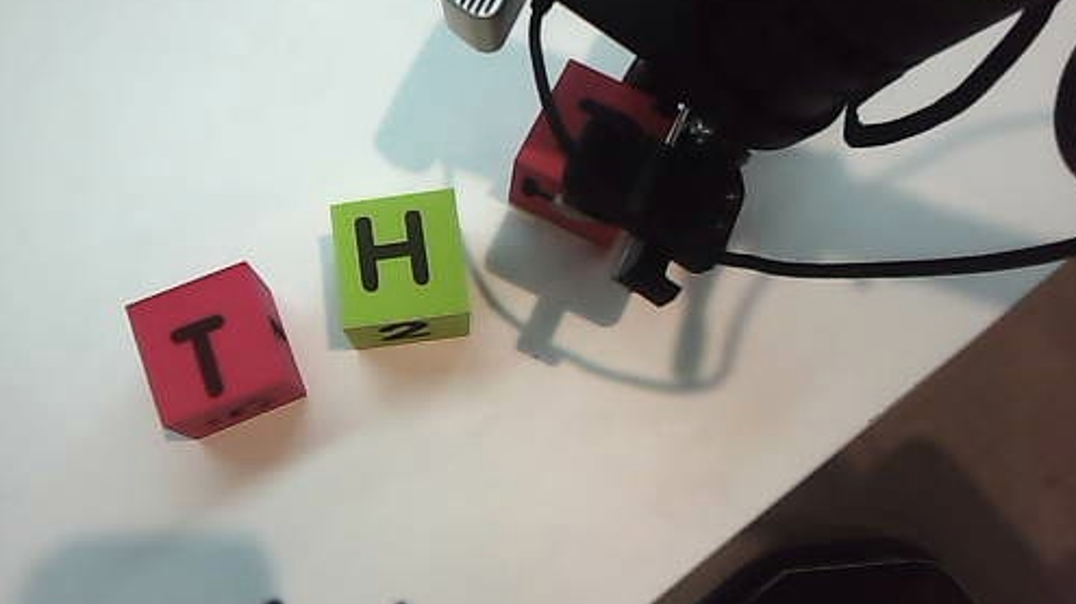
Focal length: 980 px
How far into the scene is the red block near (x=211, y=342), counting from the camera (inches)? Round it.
15 in

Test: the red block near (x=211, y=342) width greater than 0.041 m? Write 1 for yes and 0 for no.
1

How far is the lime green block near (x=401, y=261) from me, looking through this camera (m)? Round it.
0.39 m

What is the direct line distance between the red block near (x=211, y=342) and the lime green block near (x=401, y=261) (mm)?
79 mm

